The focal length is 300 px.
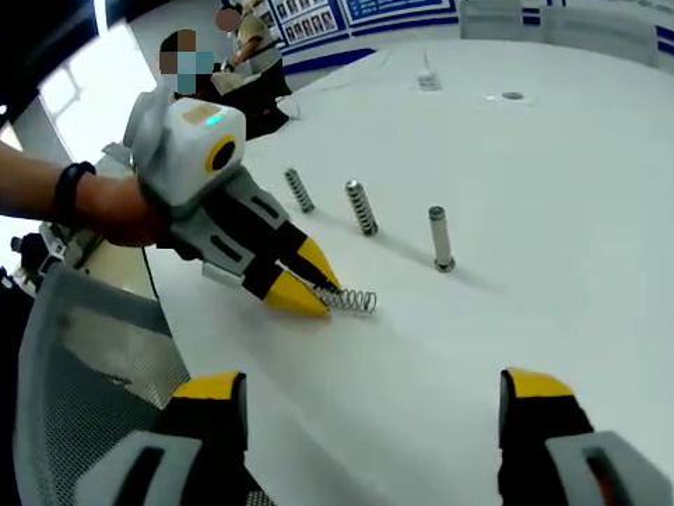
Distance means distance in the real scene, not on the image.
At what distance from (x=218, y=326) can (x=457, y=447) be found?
0.234 m

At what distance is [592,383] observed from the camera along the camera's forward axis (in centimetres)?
11.7

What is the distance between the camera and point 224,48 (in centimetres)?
356.3

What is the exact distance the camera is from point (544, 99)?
347 millimetres

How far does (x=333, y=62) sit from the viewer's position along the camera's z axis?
2.822 metres

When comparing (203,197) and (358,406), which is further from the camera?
(203,197)

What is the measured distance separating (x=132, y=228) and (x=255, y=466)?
20.1 centimetres

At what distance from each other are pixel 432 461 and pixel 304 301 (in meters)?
0.139

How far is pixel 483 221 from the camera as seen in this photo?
23.9cm

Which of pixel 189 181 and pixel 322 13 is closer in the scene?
pixel 189 181

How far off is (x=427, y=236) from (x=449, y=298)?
0.224ft

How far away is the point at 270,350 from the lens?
0.232m

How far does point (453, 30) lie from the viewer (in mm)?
1670

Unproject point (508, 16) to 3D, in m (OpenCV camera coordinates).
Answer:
(1.012, -1.480, 1.140)

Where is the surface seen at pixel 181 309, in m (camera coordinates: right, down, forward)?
(-0.187, 0.068, 0.312)

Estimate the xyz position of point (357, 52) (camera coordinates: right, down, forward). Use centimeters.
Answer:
(14.7, -204.7, 250.1)

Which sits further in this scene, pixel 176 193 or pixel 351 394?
pixel 351 394

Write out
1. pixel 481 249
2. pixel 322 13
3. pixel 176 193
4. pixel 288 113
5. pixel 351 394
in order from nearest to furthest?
1. pixel 176 193
2. pixel 351 394
3. pixel 481 249
4. pixel 288 113
5. pixel 322 13

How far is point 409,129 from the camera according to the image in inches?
15.81

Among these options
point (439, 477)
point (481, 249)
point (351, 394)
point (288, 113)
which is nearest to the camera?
point (439, 477)

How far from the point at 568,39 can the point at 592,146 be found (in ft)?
2.456

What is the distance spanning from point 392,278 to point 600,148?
0.311m

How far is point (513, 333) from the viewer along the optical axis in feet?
0.543
